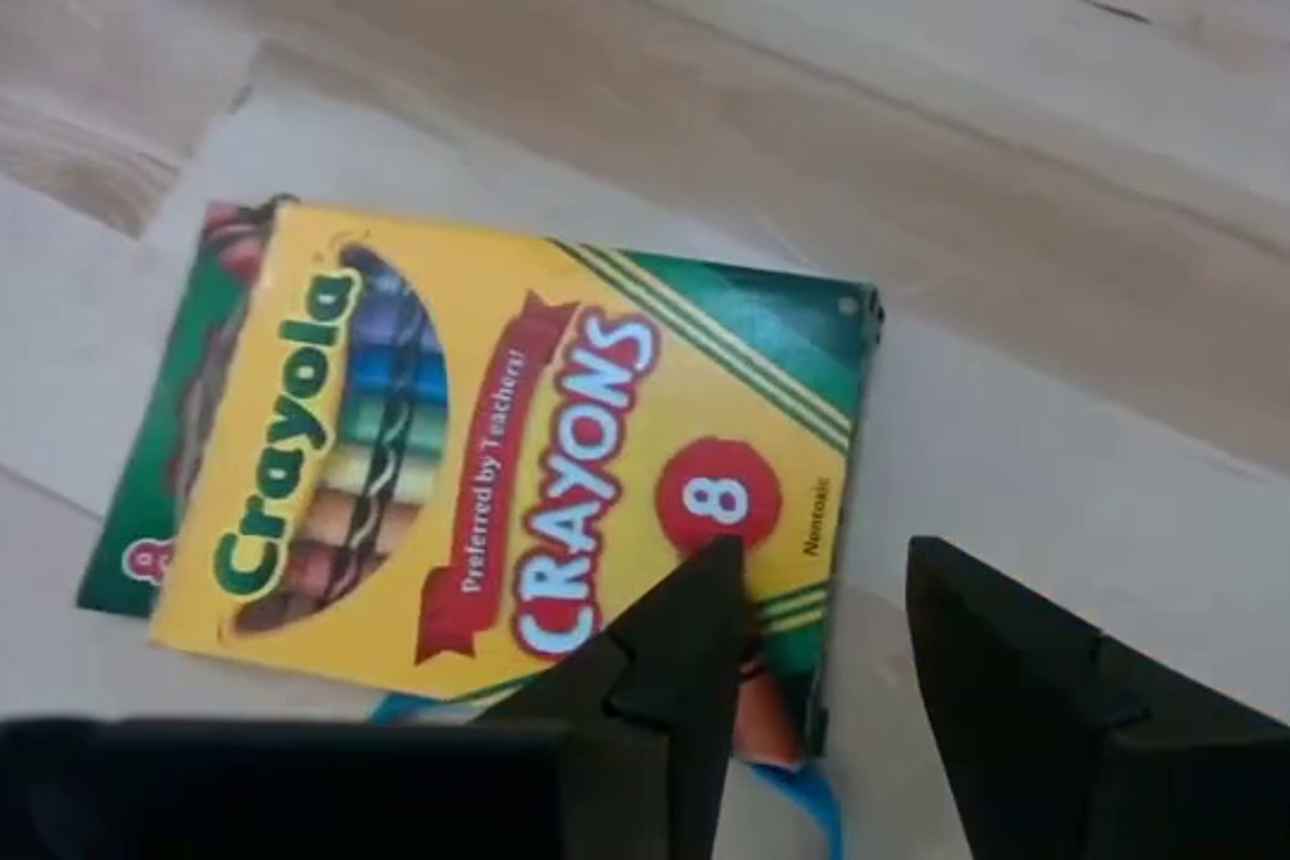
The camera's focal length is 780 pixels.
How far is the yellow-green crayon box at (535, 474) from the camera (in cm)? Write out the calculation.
Actual span ≈ 9.8 cm
Opposite edges: (212, 427), (839, 519)
Span in the image = sqrt((839 - 212)^2 + (519 - 427)^2) = 634 px
Distance = focal length * actual span / span in the image = 780 * 9.8 / 634 = 12.1 cm
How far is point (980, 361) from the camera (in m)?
0.126
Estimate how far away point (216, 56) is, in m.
0.143
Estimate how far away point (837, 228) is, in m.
0.131
